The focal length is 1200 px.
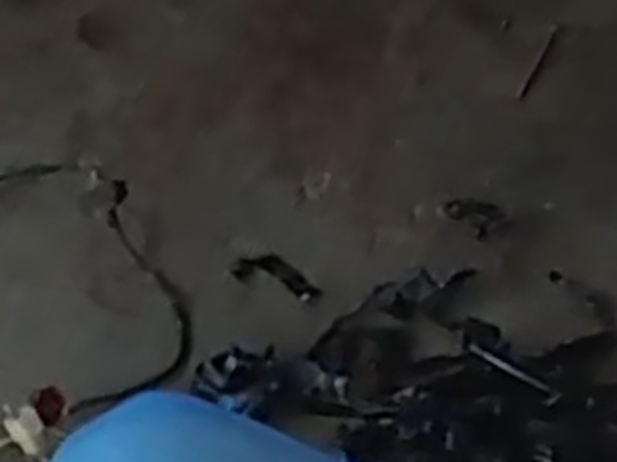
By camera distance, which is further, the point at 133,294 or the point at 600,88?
the point at 600,88

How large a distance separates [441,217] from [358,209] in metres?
0.07

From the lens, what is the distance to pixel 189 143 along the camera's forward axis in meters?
1.11

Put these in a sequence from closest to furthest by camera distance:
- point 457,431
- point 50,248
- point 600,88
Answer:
1. point 457,431
2. point 50,248
3. point 600,88

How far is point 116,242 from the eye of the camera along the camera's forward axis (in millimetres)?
1016

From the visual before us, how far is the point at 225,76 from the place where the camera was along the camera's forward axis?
1.16 meters

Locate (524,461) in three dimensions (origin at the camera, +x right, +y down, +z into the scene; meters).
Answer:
(0.161, 0.172, 0.911)

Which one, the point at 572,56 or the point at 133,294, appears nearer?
the point at 133,294

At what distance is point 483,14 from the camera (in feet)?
4.29

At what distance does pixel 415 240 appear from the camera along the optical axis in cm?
105.8

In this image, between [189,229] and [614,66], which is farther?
[614,66]

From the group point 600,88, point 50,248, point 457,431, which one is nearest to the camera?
point 457,431

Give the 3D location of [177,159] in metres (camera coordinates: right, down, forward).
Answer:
(-0.119, -0.065, 1.091)

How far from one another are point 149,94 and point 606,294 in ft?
1.49

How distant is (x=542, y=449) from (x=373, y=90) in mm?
418

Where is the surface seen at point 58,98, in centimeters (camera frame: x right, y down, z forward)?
(-23.8, -12.7, 113.4)

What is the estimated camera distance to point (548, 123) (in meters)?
1.17

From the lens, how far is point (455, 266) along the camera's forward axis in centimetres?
103.0

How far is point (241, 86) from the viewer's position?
1.15m

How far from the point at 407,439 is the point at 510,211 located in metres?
0.27

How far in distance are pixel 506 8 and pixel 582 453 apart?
0.58 meters

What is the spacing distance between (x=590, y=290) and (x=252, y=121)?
0.34m

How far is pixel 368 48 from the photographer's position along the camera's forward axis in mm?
1264
